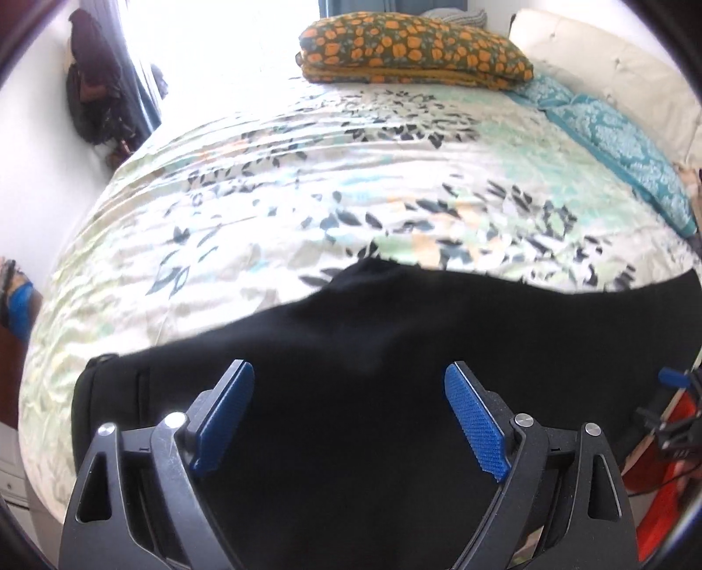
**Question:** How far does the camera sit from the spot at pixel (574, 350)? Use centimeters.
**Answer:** ~17.8 centimeters

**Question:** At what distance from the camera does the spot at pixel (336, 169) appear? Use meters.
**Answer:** ~0.379 meters

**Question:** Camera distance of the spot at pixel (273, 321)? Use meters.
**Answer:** ~0.197 meters

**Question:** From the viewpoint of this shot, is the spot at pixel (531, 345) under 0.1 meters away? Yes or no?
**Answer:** No

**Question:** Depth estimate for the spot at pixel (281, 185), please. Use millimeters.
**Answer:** ~362 millimeters

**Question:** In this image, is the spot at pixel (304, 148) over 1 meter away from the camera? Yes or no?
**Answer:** No

